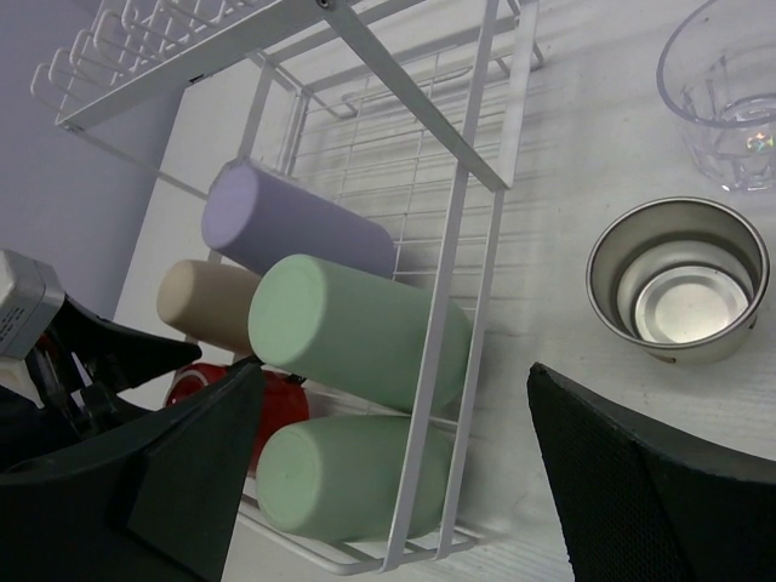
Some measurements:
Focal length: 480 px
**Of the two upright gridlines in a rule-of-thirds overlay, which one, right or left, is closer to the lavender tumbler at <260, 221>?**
Left.

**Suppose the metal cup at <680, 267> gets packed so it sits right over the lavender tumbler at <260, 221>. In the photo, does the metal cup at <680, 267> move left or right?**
Left.

